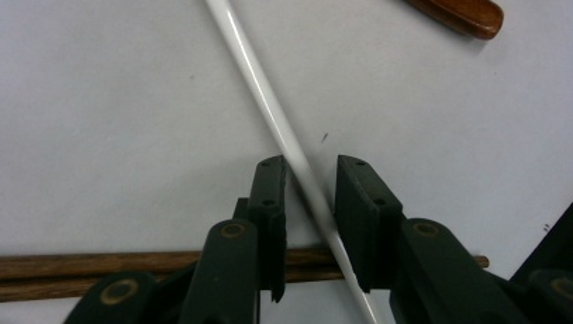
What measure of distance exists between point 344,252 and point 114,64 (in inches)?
4.07

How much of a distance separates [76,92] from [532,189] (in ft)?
0.58

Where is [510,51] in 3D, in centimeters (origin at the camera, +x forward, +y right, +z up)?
(12.2, 9.0, 4.4)

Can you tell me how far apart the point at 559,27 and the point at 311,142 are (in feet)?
0.38

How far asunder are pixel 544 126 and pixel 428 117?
52 millimetres

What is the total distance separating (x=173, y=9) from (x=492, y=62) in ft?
0.40

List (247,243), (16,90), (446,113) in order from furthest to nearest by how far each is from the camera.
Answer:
(446,113) → (16,90) → (247,243)

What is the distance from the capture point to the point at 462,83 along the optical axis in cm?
12.0

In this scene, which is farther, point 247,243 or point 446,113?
point 446,113

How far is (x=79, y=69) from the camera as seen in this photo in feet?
0.33

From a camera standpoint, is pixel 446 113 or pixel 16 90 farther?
pixel 446 113

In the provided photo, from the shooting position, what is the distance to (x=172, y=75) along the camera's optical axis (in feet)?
0.35

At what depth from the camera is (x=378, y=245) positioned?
0.236 feet

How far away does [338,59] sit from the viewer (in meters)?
0.11

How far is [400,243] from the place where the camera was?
0.225ft

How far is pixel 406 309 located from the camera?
0.220 feet

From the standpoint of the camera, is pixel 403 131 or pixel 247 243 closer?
pixel 247 243

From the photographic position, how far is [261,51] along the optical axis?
10.9cm

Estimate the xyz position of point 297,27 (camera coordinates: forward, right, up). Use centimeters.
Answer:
(11.1, 0.4, 4.9)

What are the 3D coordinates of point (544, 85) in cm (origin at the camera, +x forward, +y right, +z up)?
(12.5, 10.6, 3.2)

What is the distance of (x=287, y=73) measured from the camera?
0.363 feet

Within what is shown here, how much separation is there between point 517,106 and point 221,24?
12.1 centimetres

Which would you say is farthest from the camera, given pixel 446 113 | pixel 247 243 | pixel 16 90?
pixel 446 113
